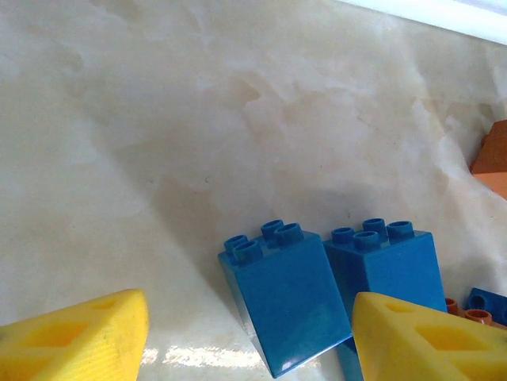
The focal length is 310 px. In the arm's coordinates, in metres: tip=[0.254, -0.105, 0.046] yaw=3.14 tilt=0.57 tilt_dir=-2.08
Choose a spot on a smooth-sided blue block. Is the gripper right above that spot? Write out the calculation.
Smooth-sided blue block: at (279, 274)
Spot straight below the gripper: (246, 302)
Offset right in the image ≈ 0.010 m
Offset up in the image ≈ 0.008 m
Image right, in the arm's axes = (cos(yaw), sin(yaw)) = (cos(3.14), sin(3.14)) = (-1.000, 0.002)
Image up, in the arm's axes = (-sin(yaw), cos(yaw)) = (-0.002, -1.000)
Move = offset right · image right + offset up · image up = 0.010 · (-1.000, 0.002) + 0.008 · (-0.002, -1.000) = (-0.010, -0.008) m
Goal = tip + move = (0.254, -0.105) + (-0.010, -0.008) = (0.244, -0.113) m
Length of the move = √((-0.010)² + (-0.008)²) = 0.013 m
Lined up (within 0.02 m)? 0.013 < 0.02, so yes
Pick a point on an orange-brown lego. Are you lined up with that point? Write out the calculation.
Orange-brown lego: at (488, 168)
Spot straight below the gripper: (246, 302)
Offset right in the image ≈ 0.127 m
Offset up in the image ≈ 0.048 m
Image right, in the arm's axes = (cos(yaw), sin(yaw)) = (cos(3.14), sin(3.14)) = (-1.000, 0.002)
Image up, in the arm's axes = (-sin(yaw), cos(yaw)) = (-0.002, -1.000)
Move = offset right · image right + offset up · image up = 0.127 · (-1.000, 0.002) + 0.048 · (-0.002, -1.000) = (-0.127, -0.048) m
Goal = tip + move = (0.254, -0.105) + (-0.127, -0.048) = (0.127, -0.153) m
Length of the move = √((-0.127)² + (-0.048)²) = 0.136 m
Lined up (within 0.02 m)? 0.136 ≥ 0.02, so no
